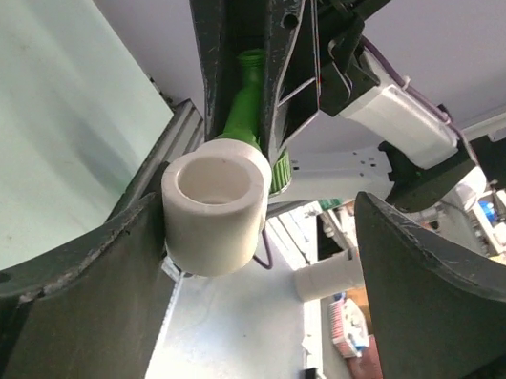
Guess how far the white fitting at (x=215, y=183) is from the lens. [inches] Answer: Approximately 5.9 inches.
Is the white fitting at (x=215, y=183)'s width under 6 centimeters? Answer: yep
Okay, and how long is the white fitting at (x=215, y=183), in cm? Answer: It's about 5.3 centimeters long.
